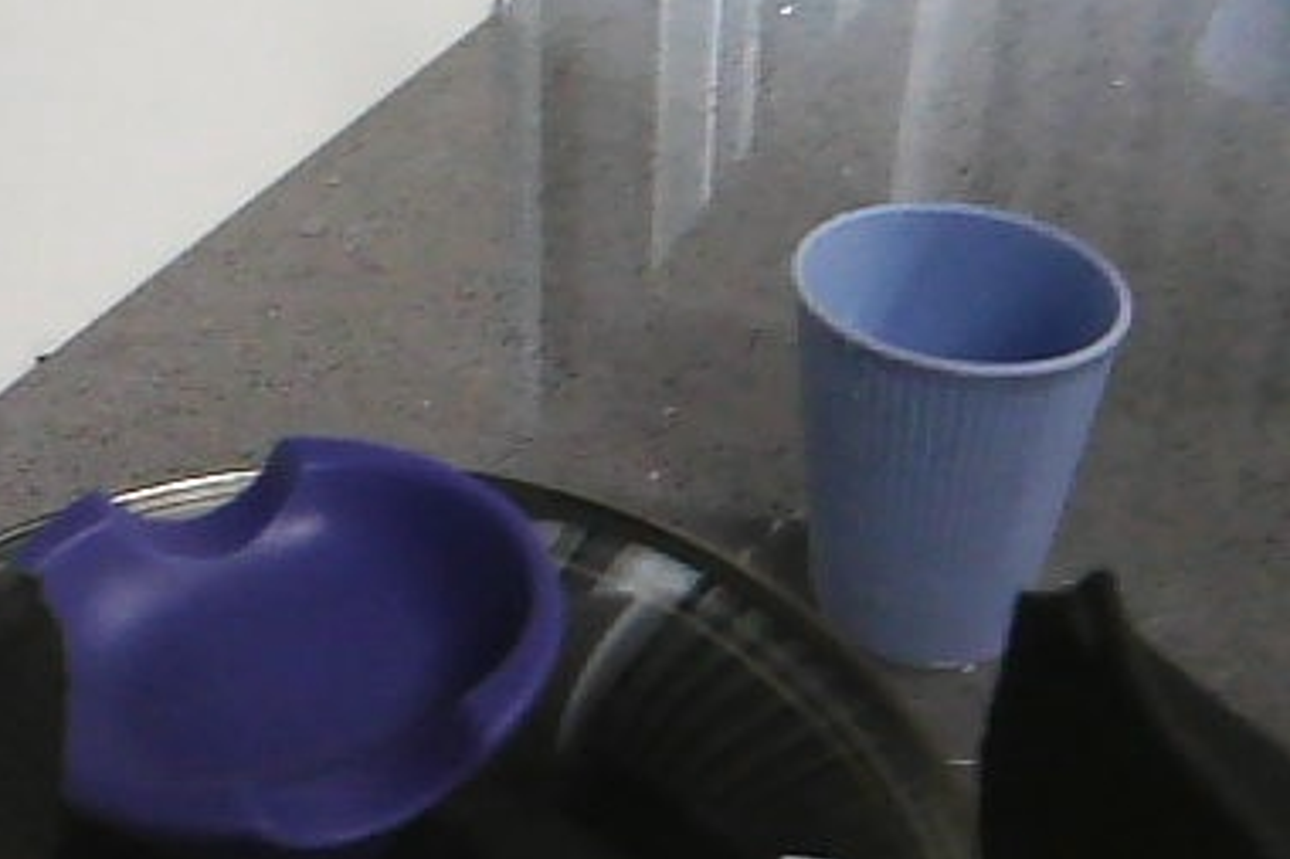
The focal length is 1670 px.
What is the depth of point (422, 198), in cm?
66.0
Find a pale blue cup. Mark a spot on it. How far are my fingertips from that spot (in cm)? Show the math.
Where the fingertips would meet: pixel (528, 699), depth ≈ 11.6 cm
Pale blue cup: pixel (959, 327), depth ≈ 45.5 cm
Ahead = object depth − fingertip depth = 45.5 − 11.6 = 33.9 cm
Right of the fingertips ≈ 11.6 cm
Down from the fingertips ≈ -0.5 cm
Total distance = √(ahead² + right² + down²) = √(33.9² + 11.6² + (-0.5)²) = 35.8 cm
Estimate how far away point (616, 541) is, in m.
0.257
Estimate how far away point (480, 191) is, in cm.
66.6
